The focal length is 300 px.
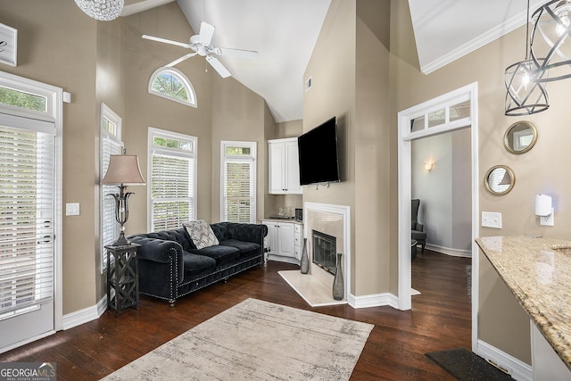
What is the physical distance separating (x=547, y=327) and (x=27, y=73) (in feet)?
12.4

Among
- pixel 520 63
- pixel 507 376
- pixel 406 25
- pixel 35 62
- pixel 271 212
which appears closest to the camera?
pixel 520 63

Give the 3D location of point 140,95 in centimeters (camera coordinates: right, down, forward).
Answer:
(-225, -147, 459)

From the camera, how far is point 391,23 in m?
3.57

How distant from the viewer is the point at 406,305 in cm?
345

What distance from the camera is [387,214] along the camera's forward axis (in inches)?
143

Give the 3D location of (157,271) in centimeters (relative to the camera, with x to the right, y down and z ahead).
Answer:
(-158, 100, 366)

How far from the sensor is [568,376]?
3.36ft

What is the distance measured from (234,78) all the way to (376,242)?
4.35 meters

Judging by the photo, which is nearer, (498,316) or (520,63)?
(520,63)

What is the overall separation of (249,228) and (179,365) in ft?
10.5

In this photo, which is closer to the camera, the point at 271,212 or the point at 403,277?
the point at 403,277

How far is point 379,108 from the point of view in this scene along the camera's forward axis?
3600 mm

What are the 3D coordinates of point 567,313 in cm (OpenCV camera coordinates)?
(71, 31, 75)

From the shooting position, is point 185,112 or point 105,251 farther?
point 185,112

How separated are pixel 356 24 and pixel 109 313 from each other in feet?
14.4

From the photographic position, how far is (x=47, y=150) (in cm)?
281

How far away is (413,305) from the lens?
3578 mm

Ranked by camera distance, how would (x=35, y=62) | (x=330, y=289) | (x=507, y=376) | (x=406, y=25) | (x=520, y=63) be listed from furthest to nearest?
(x=330, y=289) > (x=406, y=25) > (x=35, y=62) > (x=507, y=376) > (x=520, y=63)

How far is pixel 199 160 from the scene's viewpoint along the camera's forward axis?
5723 millimetres

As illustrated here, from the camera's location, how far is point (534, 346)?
1.31 m

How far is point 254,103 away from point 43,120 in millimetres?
3936

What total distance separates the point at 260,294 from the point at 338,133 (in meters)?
2.42
